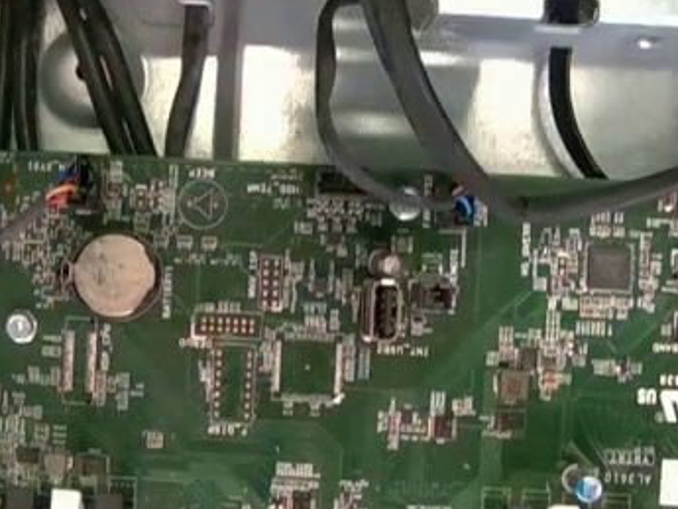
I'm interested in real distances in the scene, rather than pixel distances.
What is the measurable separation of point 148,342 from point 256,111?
69 millimetres

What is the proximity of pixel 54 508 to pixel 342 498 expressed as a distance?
0.230ft

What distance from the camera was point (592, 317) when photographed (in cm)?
20.3

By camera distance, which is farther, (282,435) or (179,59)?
(179,59)

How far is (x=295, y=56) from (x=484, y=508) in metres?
0.127

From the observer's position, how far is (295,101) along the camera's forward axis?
8.34 inches

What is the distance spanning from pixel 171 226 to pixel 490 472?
0.100 m

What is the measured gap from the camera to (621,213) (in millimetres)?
206

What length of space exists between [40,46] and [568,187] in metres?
0.144

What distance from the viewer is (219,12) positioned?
211mm

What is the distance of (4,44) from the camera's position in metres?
0.203

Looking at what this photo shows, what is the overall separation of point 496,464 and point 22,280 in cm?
12.7

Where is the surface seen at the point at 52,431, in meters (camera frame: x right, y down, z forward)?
(-0.072, 0.044, 0.186)

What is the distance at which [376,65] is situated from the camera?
215mm

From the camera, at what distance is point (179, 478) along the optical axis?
18.9 centimetres

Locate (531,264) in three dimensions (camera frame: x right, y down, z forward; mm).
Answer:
(47, 3, 202)

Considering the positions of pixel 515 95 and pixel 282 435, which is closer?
pixel 282 435

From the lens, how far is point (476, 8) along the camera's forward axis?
11.9 centimetres

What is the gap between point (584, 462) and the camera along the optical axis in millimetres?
201

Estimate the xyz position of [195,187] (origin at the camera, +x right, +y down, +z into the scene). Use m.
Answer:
(-0.036, -0.017, 0.194)
